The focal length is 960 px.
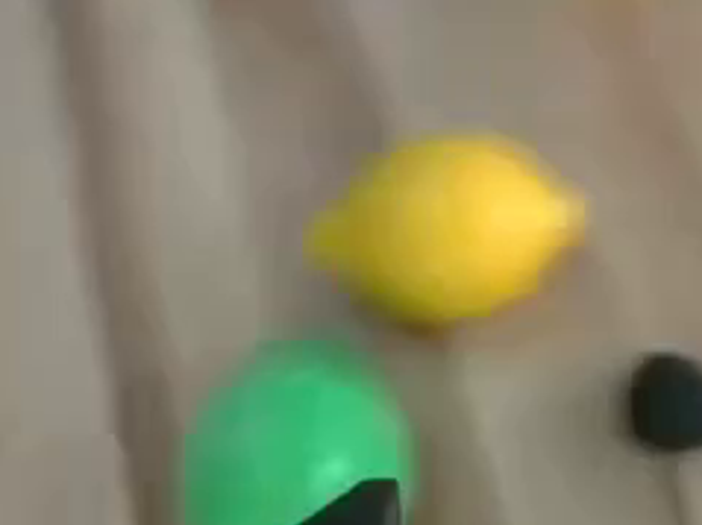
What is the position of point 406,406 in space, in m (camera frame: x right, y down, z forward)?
(0.014, 0.036, 0.234)

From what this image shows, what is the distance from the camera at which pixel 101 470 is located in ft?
0.812

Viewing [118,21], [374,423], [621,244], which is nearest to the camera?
[374,423]

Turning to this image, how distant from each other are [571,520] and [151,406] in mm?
110

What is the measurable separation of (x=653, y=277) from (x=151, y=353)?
12.9cm

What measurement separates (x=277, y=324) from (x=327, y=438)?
6.2 centimetres

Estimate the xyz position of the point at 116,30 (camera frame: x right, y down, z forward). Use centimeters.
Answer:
(-6.5, -6.5, 29.2)

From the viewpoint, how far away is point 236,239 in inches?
10.26

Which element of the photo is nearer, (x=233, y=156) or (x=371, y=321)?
(x=371, y=321)

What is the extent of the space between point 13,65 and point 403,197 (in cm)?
14.2

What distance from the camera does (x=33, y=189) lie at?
0.281m

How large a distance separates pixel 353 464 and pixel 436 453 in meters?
0.041

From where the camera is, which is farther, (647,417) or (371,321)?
(371,321)

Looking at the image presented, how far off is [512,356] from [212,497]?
80mm

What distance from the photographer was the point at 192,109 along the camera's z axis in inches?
10.92

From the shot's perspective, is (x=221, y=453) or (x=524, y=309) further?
(x=524, y=309)

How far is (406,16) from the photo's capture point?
0.891ft

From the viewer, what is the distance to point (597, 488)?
21.6 cm

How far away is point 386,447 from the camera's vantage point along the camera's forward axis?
19.9cm

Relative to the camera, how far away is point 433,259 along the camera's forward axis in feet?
0.692

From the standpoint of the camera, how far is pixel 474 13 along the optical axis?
267 mm

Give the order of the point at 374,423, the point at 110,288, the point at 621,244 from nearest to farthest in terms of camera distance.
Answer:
1. the point at 374,423
2. the point at 621,244
3. the point at 110,288

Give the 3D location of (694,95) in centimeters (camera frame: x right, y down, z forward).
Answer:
(9.0, -4.4, 24.3)
